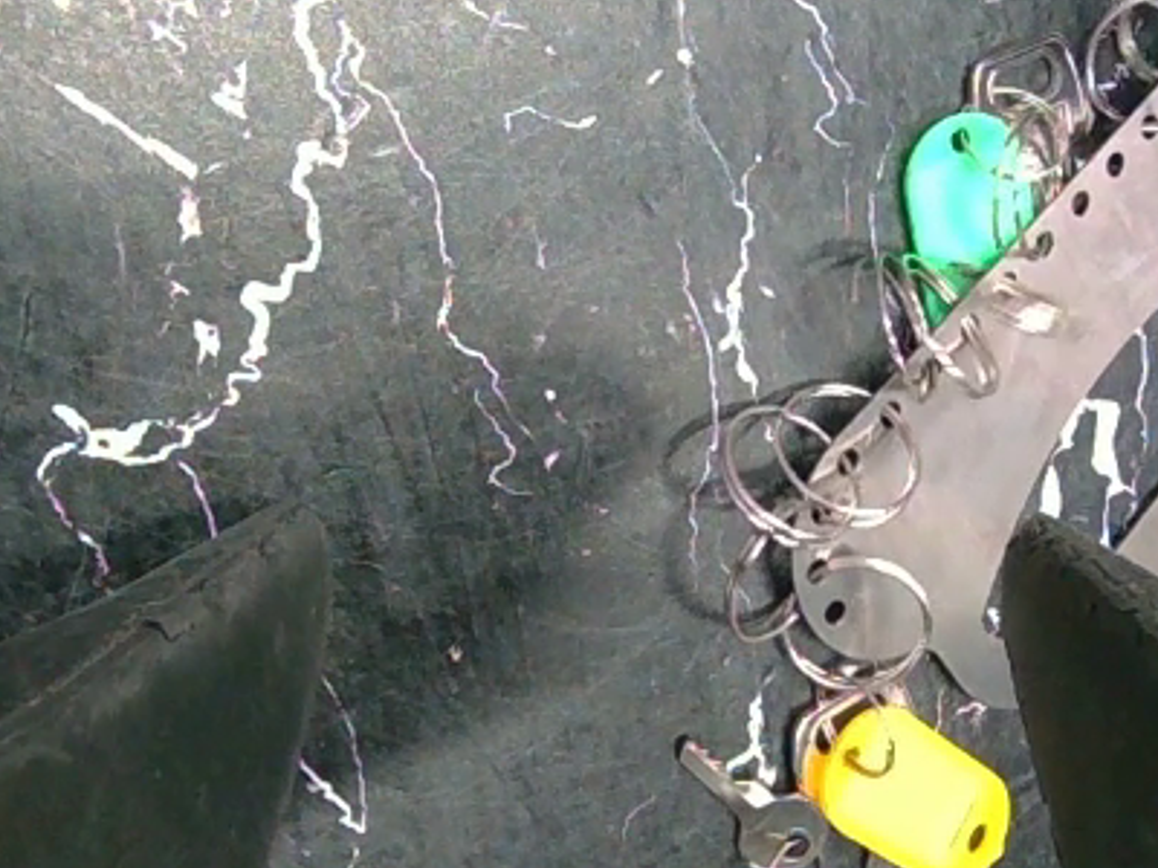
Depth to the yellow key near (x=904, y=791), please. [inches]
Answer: 8.1
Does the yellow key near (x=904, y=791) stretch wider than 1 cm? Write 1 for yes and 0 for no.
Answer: 1
